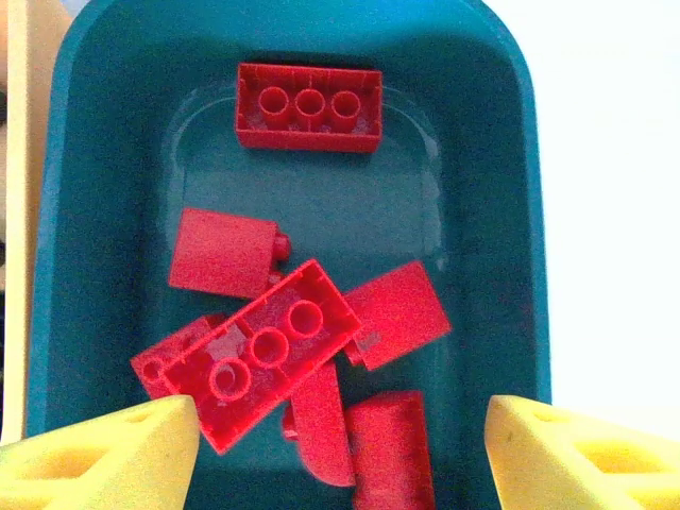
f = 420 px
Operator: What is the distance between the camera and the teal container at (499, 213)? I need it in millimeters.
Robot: 160 mm
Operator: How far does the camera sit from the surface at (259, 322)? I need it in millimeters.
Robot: 148 mm
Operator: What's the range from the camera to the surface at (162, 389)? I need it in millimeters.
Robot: 150 mm
